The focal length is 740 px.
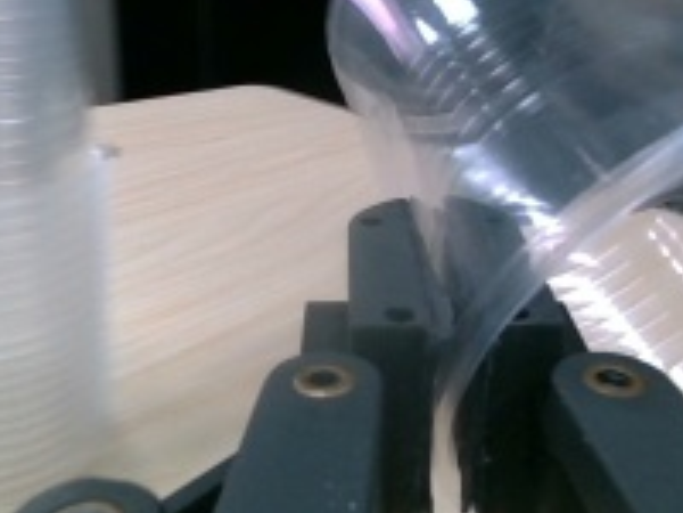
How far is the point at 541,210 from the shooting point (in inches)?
3.07

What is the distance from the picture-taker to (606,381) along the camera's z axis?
7.4cm

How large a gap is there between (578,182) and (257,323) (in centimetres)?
25.0

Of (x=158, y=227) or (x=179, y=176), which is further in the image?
(x=179, y=176)

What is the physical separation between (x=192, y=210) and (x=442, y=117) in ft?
1.082

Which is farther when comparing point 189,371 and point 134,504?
point 189,371

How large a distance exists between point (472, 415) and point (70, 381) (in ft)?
0.536

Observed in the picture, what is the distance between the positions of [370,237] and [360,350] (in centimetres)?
2.3

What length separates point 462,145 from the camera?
9.3 centimetres

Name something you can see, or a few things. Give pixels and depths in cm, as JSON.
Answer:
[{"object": "single cup", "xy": [660, 148], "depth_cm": 7.1}]

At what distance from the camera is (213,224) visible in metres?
0.404

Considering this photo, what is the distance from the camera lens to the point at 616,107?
78 mm

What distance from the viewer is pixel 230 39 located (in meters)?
1.354

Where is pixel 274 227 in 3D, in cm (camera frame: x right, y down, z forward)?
(-3.6, -1.6, 40.5)

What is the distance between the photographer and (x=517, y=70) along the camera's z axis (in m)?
0.093

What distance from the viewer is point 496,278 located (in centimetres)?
8.0

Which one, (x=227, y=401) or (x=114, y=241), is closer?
(x=227, y=401)

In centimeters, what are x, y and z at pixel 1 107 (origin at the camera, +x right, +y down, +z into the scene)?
(-8.2, -3.6, 17.9)
